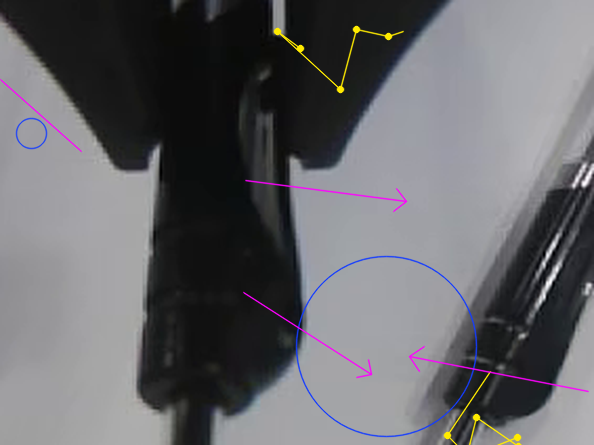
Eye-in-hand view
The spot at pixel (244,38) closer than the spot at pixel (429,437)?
yep
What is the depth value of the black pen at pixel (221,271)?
10.0 cm
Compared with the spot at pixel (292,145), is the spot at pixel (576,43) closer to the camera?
nope
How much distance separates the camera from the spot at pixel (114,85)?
9.6 cm
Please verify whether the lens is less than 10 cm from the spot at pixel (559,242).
nope
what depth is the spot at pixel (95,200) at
19.7 cm
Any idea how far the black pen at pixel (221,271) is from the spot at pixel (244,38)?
3.0 cm
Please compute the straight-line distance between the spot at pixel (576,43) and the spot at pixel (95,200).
9.7 cm
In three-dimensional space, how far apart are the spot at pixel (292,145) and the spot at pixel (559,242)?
8.9 cm
